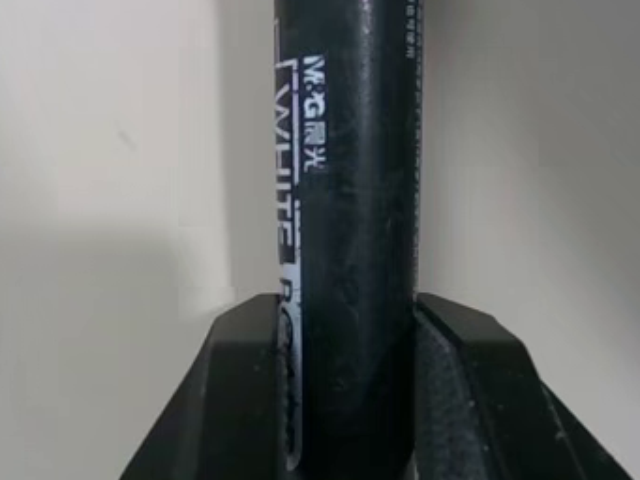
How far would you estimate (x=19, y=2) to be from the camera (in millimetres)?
105

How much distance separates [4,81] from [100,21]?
0.016 metres

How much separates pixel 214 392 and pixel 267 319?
0.054ft

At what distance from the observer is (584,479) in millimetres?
66

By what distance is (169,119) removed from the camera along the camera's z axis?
10.8cm

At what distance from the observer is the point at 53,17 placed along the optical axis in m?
0.105

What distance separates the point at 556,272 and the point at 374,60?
1.83 inches

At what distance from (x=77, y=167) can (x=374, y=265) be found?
4.8cm

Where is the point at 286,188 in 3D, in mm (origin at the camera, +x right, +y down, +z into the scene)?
(-4, -6, 91)

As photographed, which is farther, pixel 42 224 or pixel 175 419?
pixel 42 224

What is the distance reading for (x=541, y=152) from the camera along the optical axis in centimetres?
10.8

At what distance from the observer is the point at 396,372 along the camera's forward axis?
0.091m

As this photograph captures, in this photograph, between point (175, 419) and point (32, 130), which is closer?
point (175, 419)

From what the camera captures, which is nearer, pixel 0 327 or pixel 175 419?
pixel 175 419

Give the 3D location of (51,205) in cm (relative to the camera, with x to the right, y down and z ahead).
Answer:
(-3.9, -0.5, 10.8)

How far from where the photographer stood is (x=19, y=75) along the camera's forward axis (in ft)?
0.347

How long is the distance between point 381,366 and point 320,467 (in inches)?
0.61

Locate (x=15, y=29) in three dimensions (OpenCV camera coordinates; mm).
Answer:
(-43, -30, 105)

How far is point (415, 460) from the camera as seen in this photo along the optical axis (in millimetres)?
96

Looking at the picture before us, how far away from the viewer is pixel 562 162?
0.108 meters

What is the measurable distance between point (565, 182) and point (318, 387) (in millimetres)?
48
